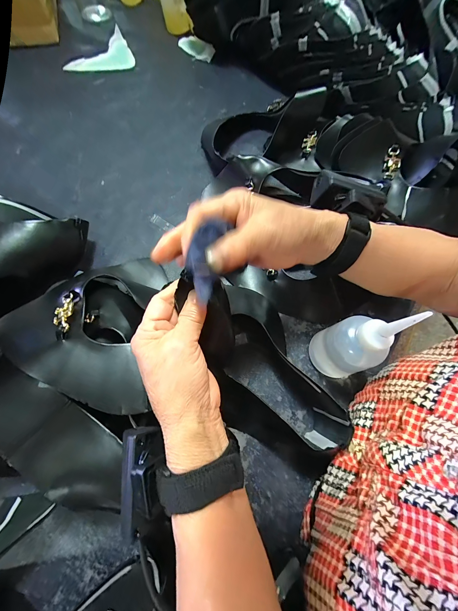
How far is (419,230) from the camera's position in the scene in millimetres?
261

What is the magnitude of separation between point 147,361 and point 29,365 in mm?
156

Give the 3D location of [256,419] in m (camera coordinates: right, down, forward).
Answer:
(0.033, 0.135, 0.295)

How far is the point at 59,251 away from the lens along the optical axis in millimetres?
338

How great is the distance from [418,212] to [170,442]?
500mm

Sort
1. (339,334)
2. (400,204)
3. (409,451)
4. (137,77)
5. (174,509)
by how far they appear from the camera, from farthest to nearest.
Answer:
(137,77) → (400,204) → (339,334) → (409,451) → (174,509)

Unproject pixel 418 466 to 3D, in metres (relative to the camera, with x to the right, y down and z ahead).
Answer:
(0.132, 0.112, 0.174)

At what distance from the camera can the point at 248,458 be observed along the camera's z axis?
0.995 feet

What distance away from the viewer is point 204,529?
15.4 cm

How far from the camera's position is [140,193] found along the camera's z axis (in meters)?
0.438

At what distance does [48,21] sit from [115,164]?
39.9 cm

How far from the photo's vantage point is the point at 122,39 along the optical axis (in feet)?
1.824

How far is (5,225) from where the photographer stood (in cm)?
31.0

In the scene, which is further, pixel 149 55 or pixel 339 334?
pixel 149 55

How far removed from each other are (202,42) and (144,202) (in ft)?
1.310

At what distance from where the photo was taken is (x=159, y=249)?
0.206 m

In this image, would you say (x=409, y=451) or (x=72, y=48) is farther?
(x=72, y=48)

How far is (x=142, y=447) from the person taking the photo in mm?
191

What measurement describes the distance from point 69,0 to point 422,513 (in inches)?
41.06

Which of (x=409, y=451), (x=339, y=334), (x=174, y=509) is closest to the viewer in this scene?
(x=174, y=509)

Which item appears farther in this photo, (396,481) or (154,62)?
(154,62)

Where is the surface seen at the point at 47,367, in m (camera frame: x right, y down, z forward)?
(-0.179, 0.061, 0.246)

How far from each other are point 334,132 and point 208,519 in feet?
1.692
